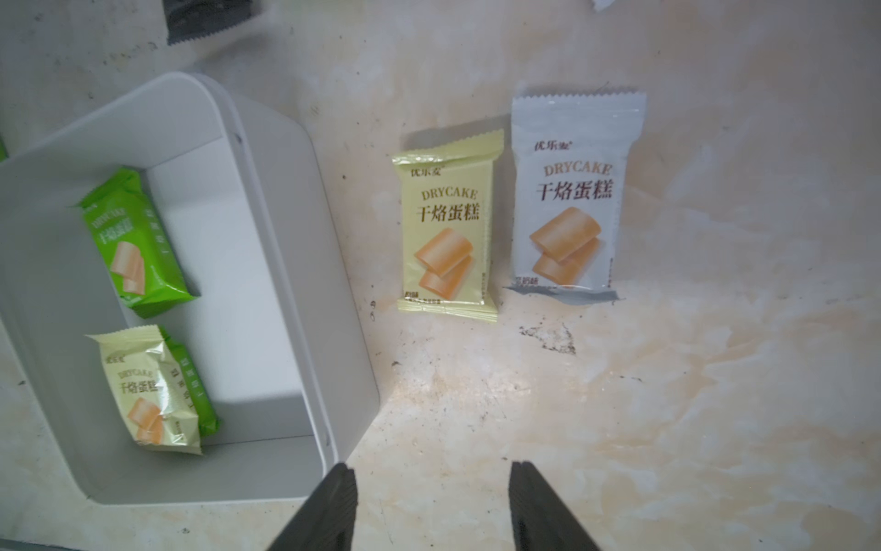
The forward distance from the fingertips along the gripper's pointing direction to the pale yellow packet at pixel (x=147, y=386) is 0.08 m.
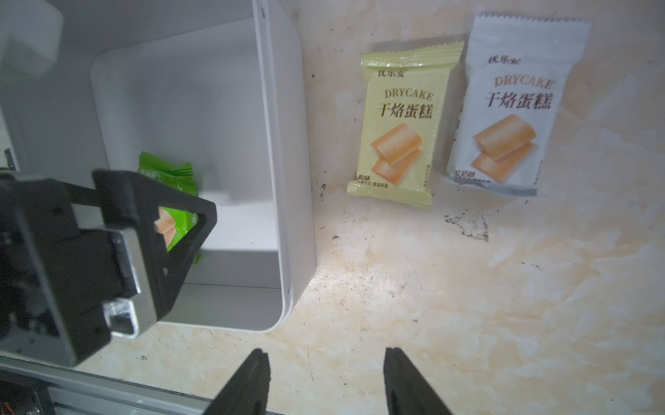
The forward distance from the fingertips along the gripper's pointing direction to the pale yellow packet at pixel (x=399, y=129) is 0.08 m.
